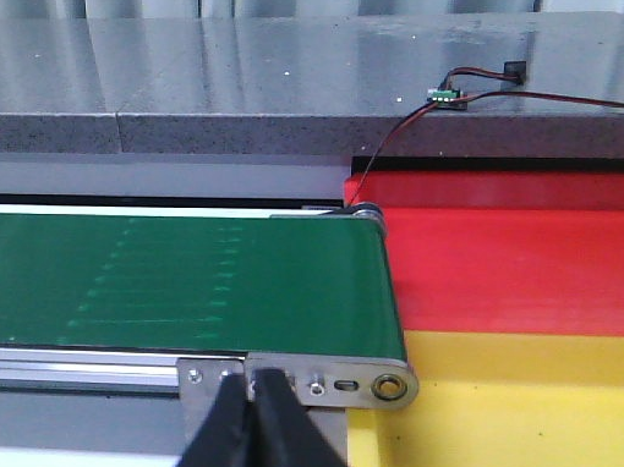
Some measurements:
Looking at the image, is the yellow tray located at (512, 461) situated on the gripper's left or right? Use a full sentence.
Relative to the end effector, the yellow tray falls on the right.
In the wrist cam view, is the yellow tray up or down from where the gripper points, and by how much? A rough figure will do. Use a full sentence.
Seen from the wrist camera, the yellow tray sits off the gripper axis vertically, at 0.14 m down.
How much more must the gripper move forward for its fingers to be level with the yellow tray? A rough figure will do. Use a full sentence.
The approach depth from the fingertips to the yellow tray is about 0.16 m.
